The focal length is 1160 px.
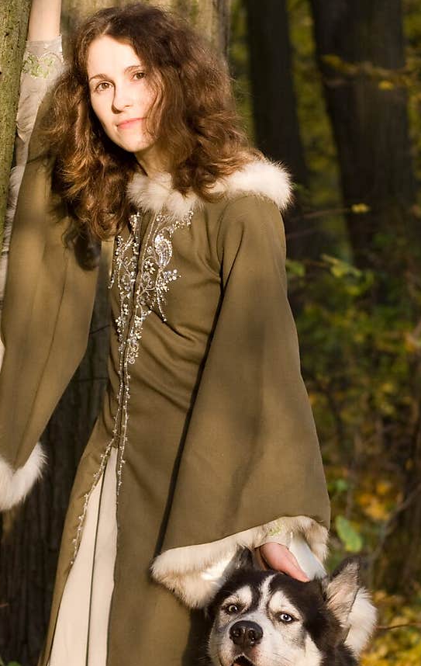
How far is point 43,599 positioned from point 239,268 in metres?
2.31

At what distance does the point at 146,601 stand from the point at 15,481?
22.4 inches

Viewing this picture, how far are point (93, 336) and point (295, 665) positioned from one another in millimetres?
1865

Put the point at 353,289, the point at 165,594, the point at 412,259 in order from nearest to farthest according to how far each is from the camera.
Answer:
the point at 165,594, the point at 353,289, the point at 412,259

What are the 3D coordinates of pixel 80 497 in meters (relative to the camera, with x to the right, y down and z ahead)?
(-0.40, 0.50, 3.54)

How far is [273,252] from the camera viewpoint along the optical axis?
128 inches

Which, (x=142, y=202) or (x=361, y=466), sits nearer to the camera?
(x=142, y=202)

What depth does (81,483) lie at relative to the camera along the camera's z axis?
11.7 feet

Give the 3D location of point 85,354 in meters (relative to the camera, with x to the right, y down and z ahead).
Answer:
(-0.50, 0.09, 4.65)

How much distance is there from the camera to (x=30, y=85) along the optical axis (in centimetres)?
359

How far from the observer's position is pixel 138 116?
3354mm

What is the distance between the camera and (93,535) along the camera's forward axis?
3490 millimetres

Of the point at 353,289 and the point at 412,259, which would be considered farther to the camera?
the point at 412,259

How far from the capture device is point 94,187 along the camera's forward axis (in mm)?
3520

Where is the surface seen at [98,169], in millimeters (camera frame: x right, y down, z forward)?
(-339, -491, 3520)

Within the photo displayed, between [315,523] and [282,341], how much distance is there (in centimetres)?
51

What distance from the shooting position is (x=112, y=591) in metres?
3.42

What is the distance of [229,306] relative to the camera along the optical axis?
3.20m

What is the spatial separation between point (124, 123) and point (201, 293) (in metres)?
0.53

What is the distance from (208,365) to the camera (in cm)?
323

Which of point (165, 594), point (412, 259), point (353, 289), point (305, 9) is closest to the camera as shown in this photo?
point (165, 594)

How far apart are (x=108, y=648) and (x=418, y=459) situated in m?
4.16

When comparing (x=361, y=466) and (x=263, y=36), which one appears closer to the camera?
(x=361, y=466)
